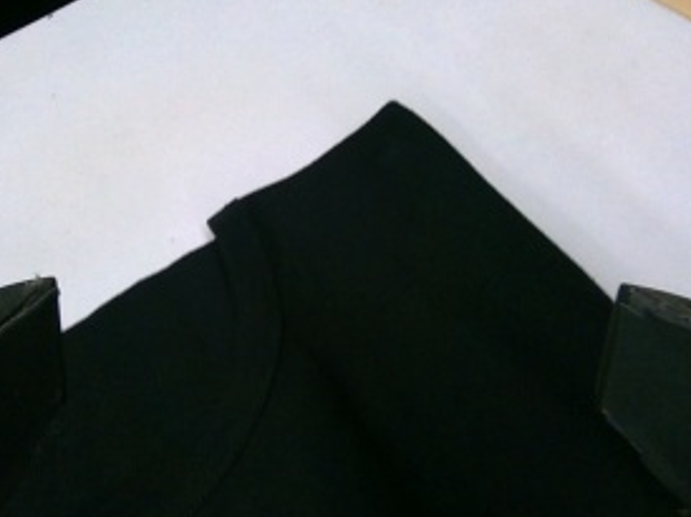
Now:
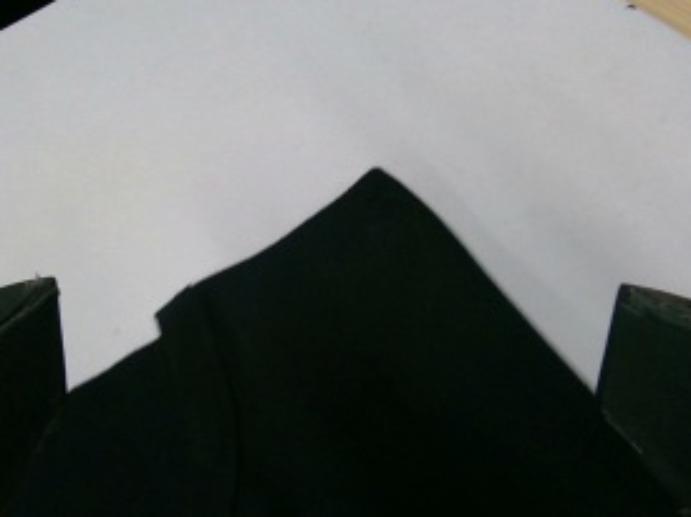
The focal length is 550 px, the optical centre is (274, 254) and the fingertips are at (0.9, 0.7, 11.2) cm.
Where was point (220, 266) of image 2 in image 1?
[262, 183]
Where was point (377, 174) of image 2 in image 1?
[394, 106]
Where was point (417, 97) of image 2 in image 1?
[426, 48]
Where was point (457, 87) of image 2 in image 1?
[460, 41]
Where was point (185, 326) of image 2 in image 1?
[235, 232]
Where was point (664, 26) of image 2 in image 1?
out of view
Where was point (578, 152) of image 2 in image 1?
[563, 91]
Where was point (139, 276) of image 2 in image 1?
[191, 193]
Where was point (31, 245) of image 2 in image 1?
[96, 174]
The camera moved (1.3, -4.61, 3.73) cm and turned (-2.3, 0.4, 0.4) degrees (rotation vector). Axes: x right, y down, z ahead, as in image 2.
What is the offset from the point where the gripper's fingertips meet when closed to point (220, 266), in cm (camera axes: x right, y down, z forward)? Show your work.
In image 1: (262, 183)
Lens distortion: small
Without the rotation = (262, 183) rotated by (2.3, -0.4, -0.4) degrees = (257, 161)
Disparity in y = 161 - 266 = -105 px
Pixels from centre = 161 - 254 = -93 px
Depth = (focal length * move down - pixels from centre * move ahead) / disparity = (550 * (-4.61) - (-93) * 3.73) / (-105) = (-2535.5 - (-346.89)) / (-105) = -2188.61 / (-105) = 20.8 cm
Right of the camera = (x - centre x) * depth / focal length = (220 - 274) * 20.8 / 550 = -2.0 cm
Down from the camera = (y - centre y) * depth / focal length = (266 - 254) * 20.8 / 550 = 0.5 cm
Offset = (right, down, depth) - fingertips = (-2.0, 0.5, 20.8) - (0.9, 0.7, 11.2) = (-2.9, -0.2, 9.6) cm
Would closing now pinch that exact spot? no
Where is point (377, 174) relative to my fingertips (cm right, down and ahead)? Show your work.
In image 1: (394, 106)
Lens distortion: small
Without the rotation = (394, 106) rotated by (2.3, -0.4, -0.4) degrees = (390, 81)
Disparity in y = 81 - 174 = -93 px
Pixels from centre = 81 - 254 = -173 px
Depth = (focal length * move down - pixels from centre * move ahead) / disparity = (550 * (-4.61) - (-173) * 3.73) / (-93) = (-2535.5 - (-645.29)) / (-93) = -1890.21 / (-93) = 20.3 cm
Right of the camera = (x - centre x) * depth / focal length = (377 - 274) * 20.3 / 550 = 3.8 cm
Down from the camera = (y - centre y) * depth / focal length = (174 - 254) * 20.3 / 550 = -3.0 cm
Offset = (right, down, depth) - fingertips = (3.8, -3.0, 20.3) - (0.9, 0.7, 11.2) = (2.9, -3.7, 9.1) cm
Would closing now pinch that exact spot? no
